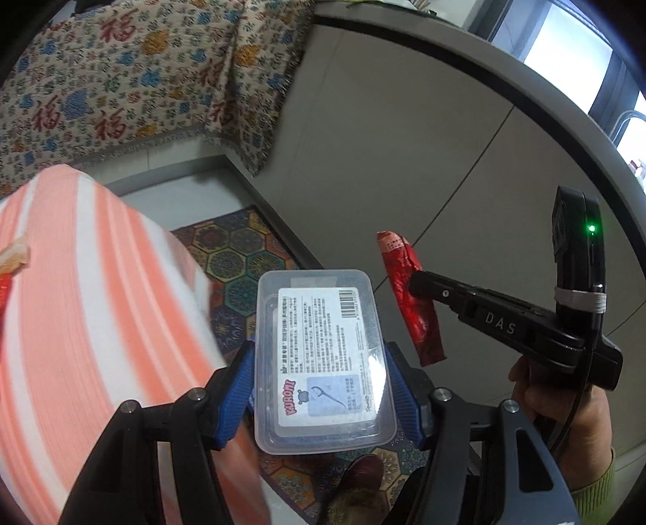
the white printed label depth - 101 millimetres
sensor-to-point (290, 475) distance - 441 millimetres
